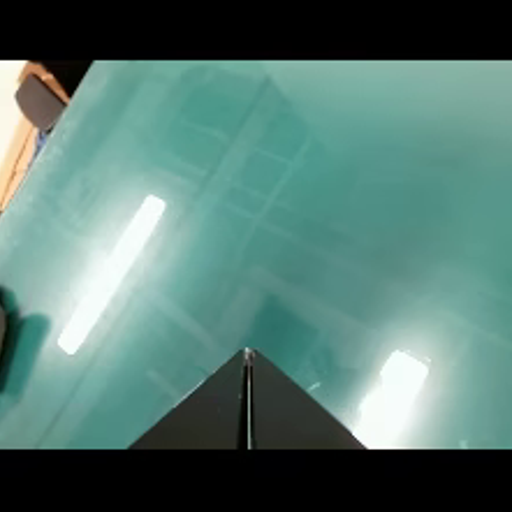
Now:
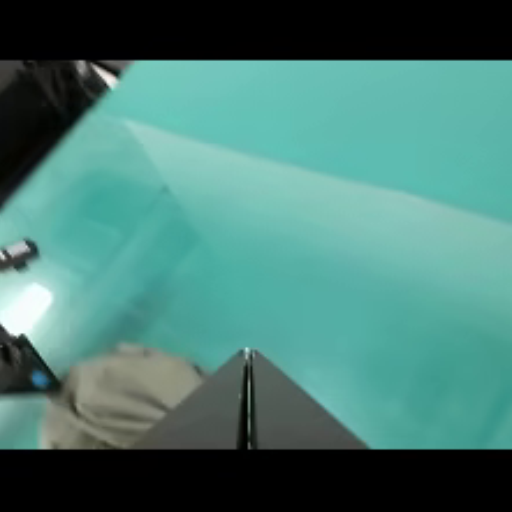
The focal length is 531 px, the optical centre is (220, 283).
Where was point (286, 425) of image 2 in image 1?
on the gripper
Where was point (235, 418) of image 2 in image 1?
on the gripper
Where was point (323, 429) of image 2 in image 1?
on the gripper
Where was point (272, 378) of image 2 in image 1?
on the gripper
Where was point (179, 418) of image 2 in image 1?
on the gripper
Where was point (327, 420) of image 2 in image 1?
on the gripper
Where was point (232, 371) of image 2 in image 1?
on the gripper
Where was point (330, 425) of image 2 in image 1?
on the gripper
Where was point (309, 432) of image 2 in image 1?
on the gripper
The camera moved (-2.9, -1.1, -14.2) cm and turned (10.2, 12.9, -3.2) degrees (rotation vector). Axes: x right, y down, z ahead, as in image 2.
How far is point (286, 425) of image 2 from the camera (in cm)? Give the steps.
In image 1: it moves with the camera, so can't triangulate
Estimated depth ≈ 11.4 cm
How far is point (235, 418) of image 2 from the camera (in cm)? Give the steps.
In image 1: it moves with the camera, so can't triangulate
Estimated depth ≈ 12.5 cm
